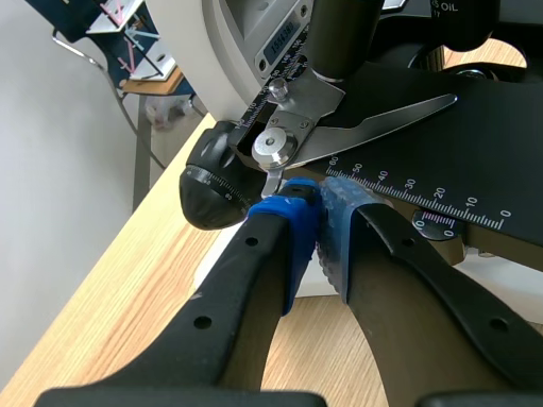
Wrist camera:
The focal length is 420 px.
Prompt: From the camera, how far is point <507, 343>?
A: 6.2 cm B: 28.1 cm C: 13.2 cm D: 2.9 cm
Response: A

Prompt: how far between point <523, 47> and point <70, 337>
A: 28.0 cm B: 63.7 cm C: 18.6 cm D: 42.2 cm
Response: D

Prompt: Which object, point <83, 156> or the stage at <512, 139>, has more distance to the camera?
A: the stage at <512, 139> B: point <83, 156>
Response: B

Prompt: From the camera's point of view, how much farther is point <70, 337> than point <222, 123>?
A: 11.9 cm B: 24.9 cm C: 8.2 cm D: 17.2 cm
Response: D

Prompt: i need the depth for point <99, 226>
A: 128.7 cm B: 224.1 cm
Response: A

